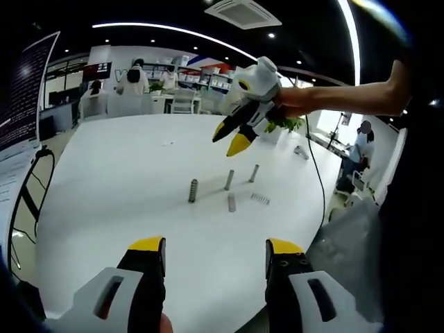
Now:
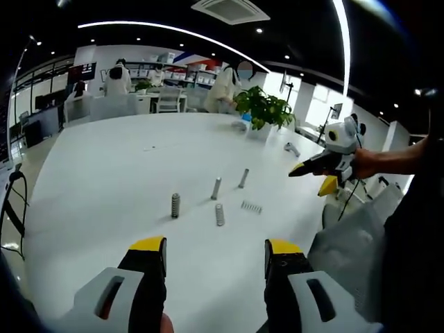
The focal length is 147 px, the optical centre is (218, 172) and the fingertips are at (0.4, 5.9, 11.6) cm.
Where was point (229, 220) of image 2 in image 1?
[240, 208]
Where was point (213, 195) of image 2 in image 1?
[226, 186]
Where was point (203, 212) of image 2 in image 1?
[217, 199]
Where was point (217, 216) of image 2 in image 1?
[229, 203]
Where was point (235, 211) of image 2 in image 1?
[245, 200]
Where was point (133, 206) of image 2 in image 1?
[152, 191]
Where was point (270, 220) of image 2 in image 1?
[277, 213]
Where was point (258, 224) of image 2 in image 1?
[266, 215]
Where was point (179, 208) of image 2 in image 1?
[196, 193]
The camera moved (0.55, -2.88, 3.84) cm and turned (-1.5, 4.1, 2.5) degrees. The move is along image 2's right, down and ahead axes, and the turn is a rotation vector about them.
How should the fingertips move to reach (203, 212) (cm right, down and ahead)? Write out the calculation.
Match in image 1: (217, 199)
Lens distortion: small
Corrected for the turn = (217, 199) rotated by (1.5, -4.1, -2.5) degrees = (208, 195)
Parallax in y = 195 - 212 = -17 px
Pixels from centre = 195 - 172 = 23 px
Depth = (focal length * move down - pixels from centre * move ahead) / parallax = (147 * (-2.88) - 23 * 3.84) / (-17) = (-423.36 - 88.32) / (-17) = -511.68 / (-17) = 30.1 cm
Right of the camera: about -3.1 cm
Down from the camera: about 8.4 cm
Offset = (right, down, depth) - fingertips = (-3.1, 8.4, 30.1) - (0.4, 5.9, 11.6) = (-3.5, 2.5, 18.5) cm
Between the fingers? no
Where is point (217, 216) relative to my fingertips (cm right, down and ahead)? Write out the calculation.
Match in image 1: (229, 203)
Lens distortion: too large to triangulate
Estimated depth: about 30.2 cm
Right of the camera: about -0.2 cm
Down from the camera: about 9.4 cm
Offset = (right, down, depth) - fingertips = (-0.2, 9.4, 30.2) - (0.4, 5.9, 11.6) = (-0.6, 3.5, 18.6) cm
Between the fingers? no
